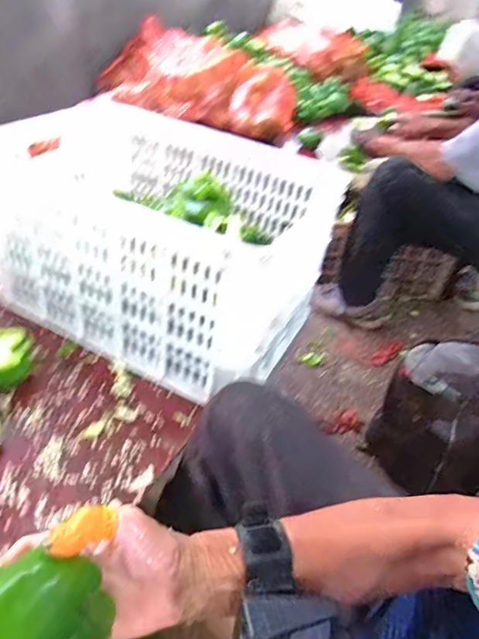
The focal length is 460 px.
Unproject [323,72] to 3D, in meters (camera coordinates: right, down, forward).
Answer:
(0.434, -1.285, 2.381)

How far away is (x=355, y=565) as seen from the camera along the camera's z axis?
13.81 inches

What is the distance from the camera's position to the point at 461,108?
224.3 cm

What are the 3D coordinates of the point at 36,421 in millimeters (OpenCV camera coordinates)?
(-282, 141, 629)

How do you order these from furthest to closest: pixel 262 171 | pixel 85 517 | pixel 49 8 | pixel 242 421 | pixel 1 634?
pixel 49 8 > pixel 262 171 > pixel 242 421 > pixel 85 517 > pixel 1 634

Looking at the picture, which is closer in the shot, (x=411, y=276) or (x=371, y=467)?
(x=371, y=467)

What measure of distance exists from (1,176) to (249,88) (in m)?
1.22

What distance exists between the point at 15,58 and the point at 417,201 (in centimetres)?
129.1

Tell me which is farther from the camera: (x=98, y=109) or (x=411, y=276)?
(x=411, y=276)

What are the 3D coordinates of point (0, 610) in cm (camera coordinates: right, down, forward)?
(-13.2, 16.1, 25.2)

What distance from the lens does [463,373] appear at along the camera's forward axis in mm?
1000

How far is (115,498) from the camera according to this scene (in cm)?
55.5

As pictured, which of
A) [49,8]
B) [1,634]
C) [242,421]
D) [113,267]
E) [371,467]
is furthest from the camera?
[49,8]

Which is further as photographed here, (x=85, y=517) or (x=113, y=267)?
(x=113, y=267)

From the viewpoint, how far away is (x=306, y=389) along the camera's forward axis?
1.21m

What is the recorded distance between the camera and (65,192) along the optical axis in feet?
2.73

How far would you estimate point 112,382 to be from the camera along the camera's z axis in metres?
0.70

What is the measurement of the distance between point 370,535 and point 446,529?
0.05m

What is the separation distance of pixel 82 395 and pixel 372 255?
1113 mm

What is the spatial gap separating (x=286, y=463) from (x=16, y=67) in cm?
151.2

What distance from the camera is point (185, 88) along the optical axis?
1677 mm

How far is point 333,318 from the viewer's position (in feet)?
4.78

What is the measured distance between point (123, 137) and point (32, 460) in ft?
1.99
